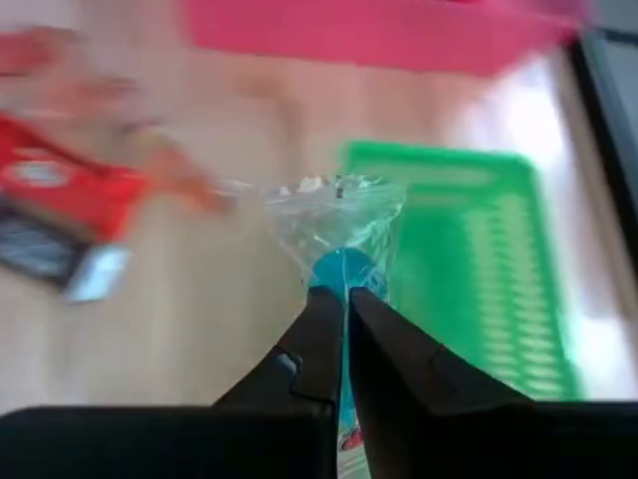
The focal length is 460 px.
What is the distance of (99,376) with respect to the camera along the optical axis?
20.7cm

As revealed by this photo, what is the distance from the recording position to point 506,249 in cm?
25.6

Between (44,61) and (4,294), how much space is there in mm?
123

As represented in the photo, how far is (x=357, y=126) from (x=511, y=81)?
136 mm

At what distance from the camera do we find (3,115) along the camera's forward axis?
215 mm

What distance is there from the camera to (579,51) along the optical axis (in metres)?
0.359

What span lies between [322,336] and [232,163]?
192 millimetres

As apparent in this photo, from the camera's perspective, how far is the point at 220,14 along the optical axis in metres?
0.249

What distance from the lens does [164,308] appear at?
0.735 feet

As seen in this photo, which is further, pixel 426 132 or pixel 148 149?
pixel 426 132

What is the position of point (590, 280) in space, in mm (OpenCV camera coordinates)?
(181, 27, 309)

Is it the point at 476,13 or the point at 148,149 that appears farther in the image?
the point at 476,13

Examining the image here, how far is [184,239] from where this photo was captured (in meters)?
0.236

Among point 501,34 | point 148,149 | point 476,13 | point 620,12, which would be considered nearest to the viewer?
point 148,149

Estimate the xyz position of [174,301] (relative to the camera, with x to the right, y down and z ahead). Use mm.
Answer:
(-72, 31, 226)

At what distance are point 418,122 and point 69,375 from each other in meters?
0.245

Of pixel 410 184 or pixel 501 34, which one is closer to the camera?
pixel 410 184

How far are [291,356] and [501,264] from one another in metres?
0.214

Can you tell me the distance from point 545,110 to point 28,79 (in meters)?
0.335

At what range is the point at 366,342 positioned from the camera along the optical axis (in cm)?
8.3

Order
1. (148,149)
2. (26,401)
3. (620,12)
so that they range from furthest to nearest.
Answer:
(620,12) > (148,149) > (26,401)

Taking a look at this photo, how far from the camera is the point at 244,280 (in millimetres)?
240

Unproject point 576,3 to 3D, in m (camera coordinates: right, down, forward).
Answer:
(0.158, -0.145, 0.283)
